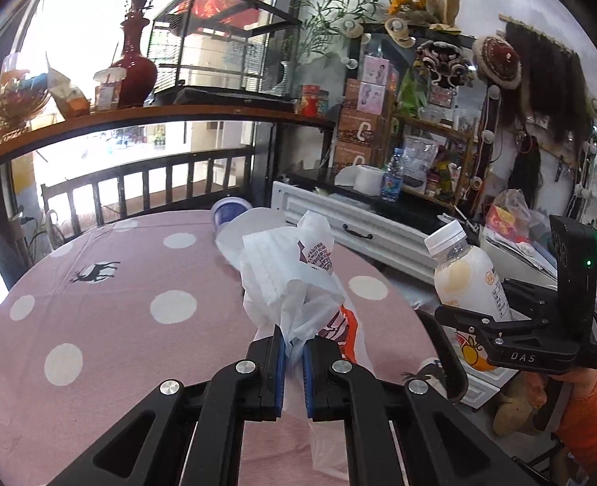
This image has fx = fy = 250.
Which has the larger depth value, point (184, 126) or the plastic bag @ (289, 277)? Point (184, 126) sits farther back.
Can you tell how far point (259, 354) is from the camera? Roughly 8.7 cm from the viewpoint.
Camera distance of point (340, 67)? Looks like 106.2 cm.
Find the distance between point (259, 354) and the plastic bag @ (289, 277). Somewhere around 4.1 cm.
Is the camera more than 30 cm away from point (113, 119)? yep
